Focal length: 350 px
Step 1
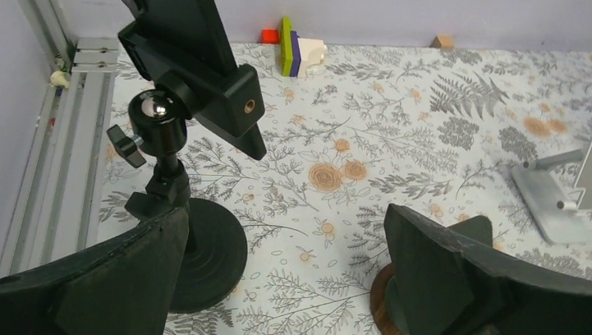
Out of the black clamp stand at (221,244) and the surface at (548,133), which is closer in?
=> The black clamp stand at (221,244).
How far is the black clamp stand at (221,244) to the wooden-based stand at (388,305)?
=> 17.0 cm.
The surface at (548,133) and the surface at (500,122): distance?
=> 7.9 cm.
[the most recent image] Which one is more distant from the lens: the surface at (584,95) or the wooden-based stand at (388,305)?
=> The surface at (584,95).
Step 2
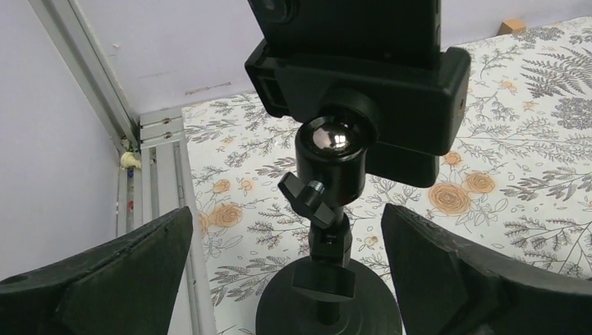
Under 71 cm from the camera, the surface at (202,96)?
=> Yes.
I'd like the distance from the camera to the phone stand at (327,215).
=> 12.7 cm.
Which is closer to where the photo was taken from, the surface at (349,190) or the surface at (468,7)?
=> The surface at (349,190).
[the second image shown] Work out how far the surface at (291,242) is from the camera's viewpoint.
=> 33.0 cm.
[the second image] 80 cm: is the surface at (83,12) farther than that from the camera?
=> No.
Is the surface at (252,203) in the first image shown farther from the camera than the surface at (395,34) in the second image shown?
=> Yes.
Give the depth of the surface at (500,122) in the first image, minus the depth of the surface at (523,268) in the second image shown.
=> 44.9 cm.
